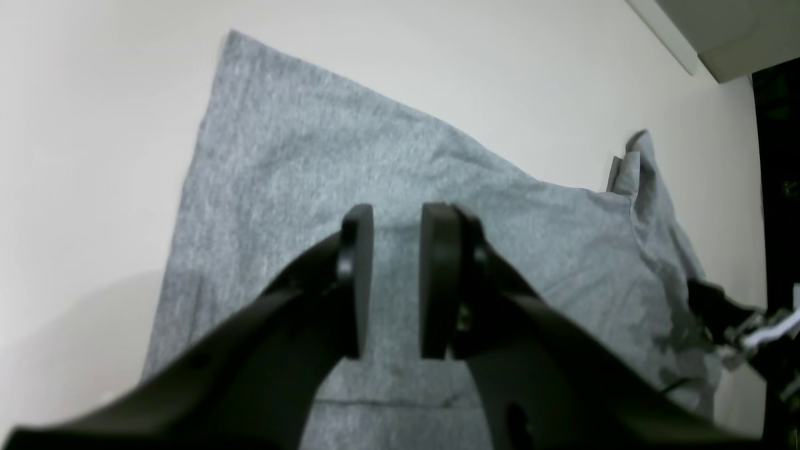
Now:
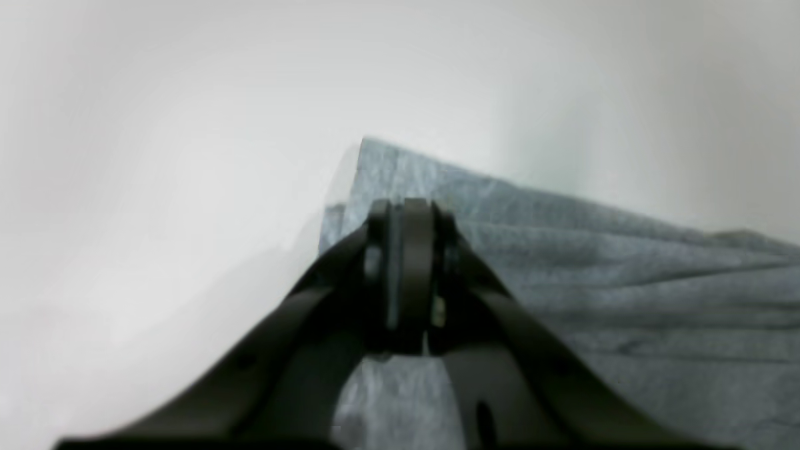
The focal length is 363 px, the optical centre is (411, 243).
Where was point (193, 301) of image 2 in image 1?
[29, 331]
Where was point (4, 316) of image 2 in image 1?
out of view
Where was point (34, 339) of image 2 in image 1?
out of view
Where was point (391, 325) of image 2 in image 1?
moved
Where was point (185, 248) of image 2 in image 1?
[30, 275]
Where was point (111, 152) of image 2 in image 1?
out of view
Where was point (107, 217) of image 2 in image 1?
out of view
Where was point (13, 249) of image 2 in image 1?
out of view
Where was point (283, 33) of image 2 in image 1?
[181, 85]
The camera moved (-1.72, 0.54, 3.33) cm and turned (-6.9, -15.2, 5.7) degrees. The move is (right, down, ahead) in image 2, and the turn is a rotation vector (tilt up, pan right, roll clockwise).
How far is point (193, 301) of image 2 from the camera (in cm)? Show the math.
Same point in image 1: (29, 331)
Lens distortion: too large to triangulate
Depth ≈ 17.7 cm
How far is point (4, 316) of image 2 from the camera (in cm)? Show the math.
Same point in image 1: out of view, so can't triangulate
Depth ≈ 15.8 cm
